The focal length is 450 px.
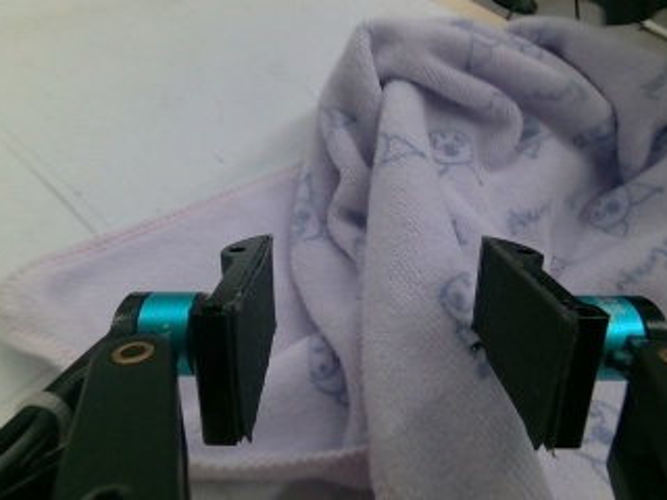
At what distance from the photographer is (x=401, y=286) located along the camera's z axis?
0.355 ft

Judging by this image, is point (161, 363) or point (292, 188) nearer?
point (161, 363)

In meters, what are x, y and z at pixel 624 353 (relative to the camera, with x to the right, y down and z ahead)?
(0.047, 0.017, 0.073)

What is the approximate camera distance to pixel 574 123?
203mm

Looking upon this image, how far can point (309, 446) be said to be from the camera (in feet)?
0.35

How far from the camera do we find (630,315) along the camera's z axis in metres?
0.07

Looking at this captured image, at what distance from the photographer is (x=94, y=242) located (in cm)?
15.1

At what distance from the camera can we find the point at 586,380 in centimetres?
6.7

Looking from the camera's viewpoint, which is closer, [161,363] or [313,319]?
[161,363]

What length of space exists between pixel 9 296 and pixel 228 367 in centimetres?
9.4

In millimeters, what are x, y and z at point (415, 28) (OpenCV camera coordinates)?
(34, -91, 185)

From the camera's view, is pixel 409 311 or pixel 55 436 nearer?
pixel 55 436

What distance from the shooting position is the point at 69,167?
0.17 m

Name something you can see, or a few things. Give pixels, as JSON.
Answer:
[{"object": "towel", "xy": [430, 178]}]

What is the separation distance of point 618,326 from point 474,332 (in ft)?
0.10

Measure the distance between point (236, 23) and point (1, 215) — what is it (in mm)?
181

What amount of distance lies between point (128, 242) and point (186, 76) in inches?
4.30

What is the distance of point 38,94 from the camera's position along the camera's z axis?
19.1 cm
